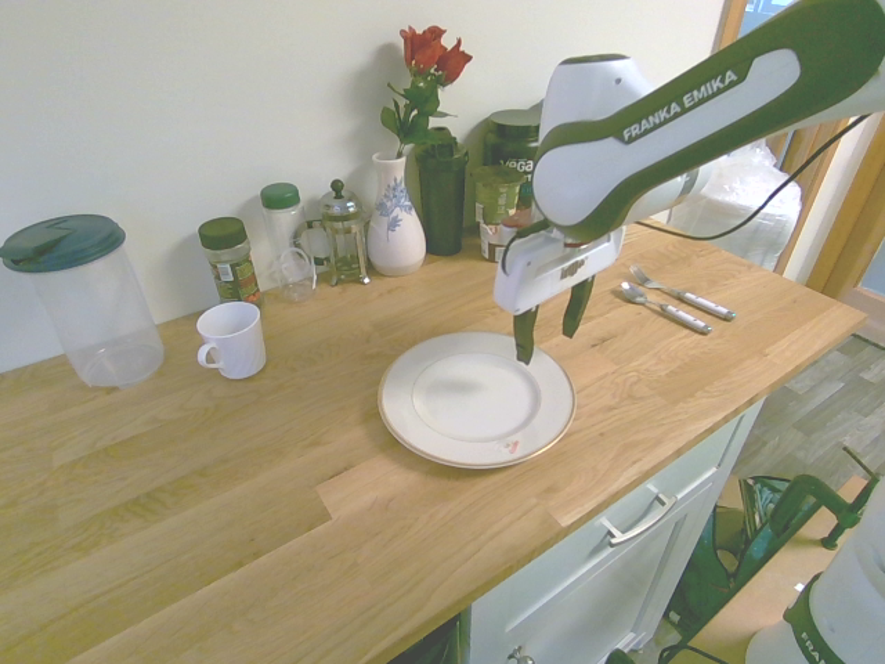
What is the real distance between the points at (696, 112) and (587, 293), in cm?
36.7
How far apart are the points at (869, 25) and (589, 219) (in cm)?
20.1
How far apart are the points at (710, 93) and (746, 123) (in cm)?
3.0
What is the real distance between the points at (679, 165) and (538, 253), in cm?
21.4
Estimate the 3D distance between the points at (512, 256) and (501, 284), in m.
0.039
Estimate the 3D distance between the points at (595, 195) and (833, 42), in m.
0.169
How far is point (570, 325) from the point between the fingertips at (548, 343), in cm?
4.3
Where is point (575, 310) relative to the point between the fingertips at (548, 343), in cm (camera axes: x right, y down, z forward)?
3.6, -4.4, -0.5
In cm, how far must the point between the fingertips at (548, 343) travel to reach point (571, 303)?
6.2
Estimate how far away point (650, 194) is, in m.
0.454
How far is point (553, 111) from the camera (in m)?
0.536
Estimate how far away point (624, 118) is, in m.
0.395
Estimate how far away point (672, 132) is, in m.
0.373
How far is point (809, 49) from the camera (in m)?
0.306
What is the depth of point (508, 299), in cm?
60.3
